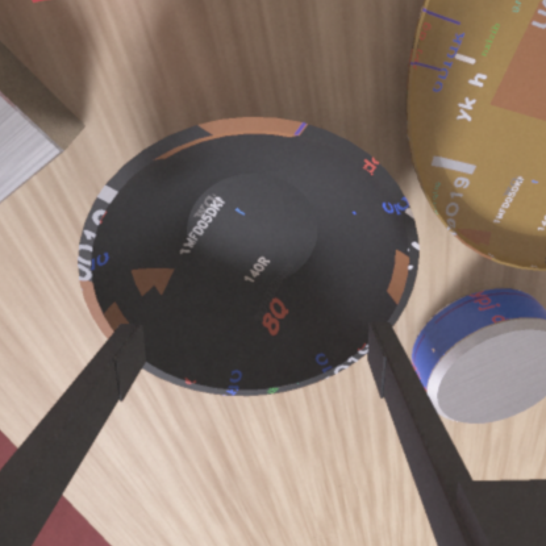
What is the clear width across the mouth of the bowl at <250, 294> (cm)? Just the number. 12.0
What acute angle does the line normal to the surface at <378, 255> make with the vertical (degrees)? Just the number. 54
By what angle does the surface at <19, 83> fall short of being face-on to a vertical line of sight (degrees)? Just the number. 90
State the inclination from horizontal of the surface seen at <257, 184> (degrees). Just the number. 0
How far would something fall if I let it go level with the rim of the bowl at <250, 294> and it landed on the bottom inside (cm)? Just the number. 3.9
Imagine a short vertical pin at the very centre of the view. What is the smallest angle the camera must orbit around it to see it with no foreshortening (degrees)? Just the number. 55
